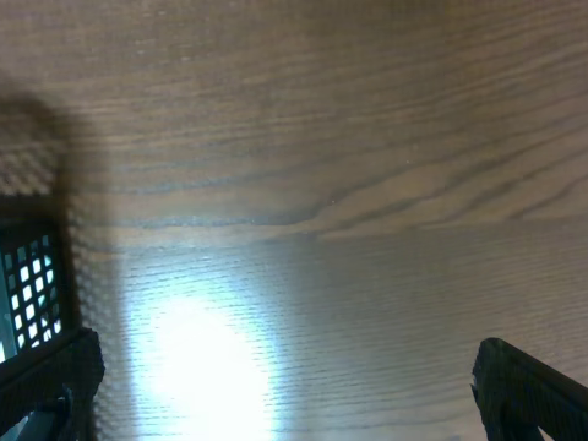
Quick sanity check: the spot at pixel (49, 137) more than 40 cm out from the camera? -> No
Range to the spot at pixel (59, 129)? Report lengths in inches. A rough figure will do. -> 11 in
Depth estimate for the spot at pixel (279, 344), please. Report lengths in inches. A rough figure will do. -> 12 in
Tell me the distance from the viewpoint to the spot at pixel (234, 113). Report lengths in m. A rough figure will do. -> 0.27 m
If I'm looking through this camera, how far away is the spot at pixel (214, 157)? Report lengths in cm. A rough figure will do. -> 28 cm
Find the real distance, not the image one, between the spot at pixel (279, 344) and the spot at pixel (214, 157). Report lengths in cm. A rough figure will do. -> 15 cm
